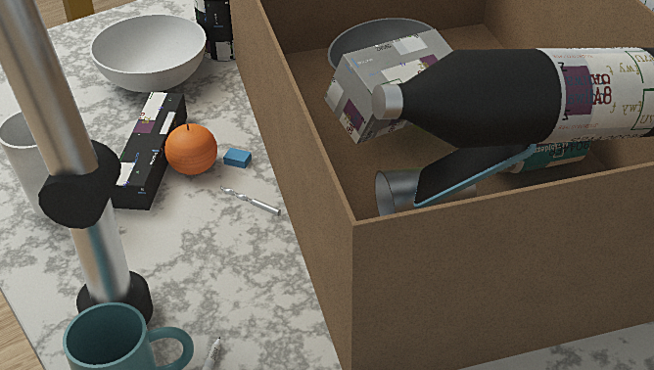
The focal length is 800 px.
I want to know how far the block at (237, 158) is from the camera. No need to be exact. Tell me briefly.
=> Roughly 994 mm from the viewpoint.
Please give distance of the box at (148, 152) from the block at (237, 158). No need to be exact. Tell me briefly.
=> My estimate is 109 mm.
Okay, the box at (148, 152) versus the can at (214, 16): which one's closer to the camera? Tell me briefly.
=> The box, I think.
